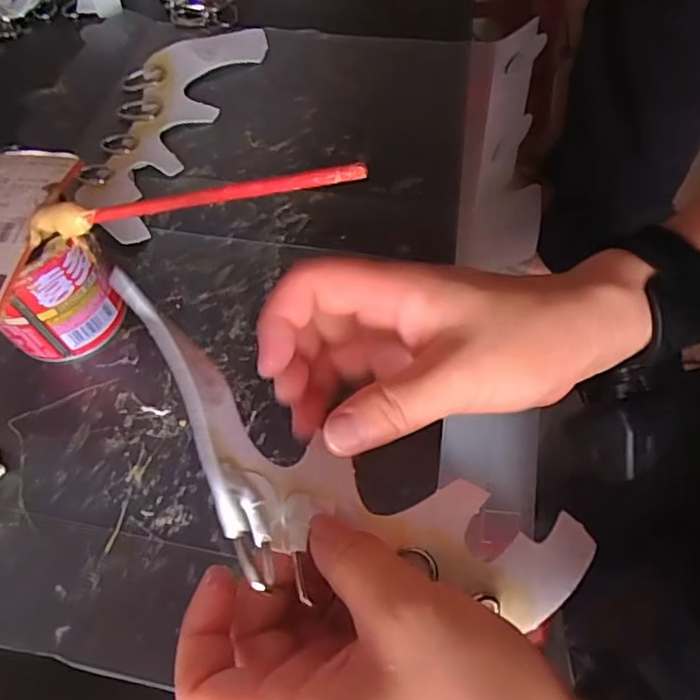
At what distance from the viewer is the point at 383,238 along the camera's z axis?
351 mm

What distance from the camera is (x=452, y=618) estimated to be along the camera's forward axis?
0.158m

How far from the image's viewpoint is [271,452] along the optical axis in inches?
11.29

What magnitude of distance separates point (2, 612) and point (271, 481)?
0.144 m

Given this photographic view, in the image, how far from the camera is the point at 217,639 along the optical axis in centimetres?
18.9

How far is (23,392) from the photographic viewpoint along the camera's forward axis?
312mm

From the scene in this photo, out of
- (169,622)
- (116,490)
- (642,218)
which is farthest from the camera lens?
(642,218)

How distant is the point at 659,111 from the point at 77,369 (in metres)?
0.856

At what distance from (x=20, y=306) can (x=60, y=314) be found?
0.018 metres

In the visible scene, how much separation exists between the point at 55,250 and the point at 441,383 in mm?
186

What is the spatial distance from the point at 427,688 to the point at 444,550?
0.215ft

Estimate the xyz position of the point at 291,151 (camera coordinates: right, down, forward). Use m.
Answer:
(-0.038, -0.130, 0.386)

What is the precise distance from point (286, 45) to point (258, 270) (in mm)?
212

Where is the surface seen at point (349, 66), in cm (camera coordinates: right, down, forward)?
(0.0, -20.4, 42.6)

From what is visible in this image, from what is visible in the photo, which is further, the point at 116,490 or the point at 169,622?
the point at 116,490

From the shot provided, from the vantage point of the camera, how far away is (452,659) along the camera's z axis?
0.494ft

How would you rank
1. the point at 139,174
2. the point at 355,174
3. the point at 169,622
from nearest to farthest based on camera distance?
the point at 355,174 < the point at 169,622 < the point at 139,174

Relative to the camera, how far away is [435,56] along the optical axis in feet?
1.416

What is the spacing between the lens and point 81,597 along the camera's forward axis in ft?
0.822

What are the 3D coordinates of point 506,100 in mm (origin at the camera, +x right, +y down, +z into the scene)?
(99, -158, 375)

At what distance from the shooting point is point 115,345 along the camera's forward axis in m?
0.323

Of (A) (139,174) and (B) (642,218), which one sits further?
(B) (642,218)

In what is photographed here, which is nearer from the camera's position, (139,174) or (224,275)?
(224,275)
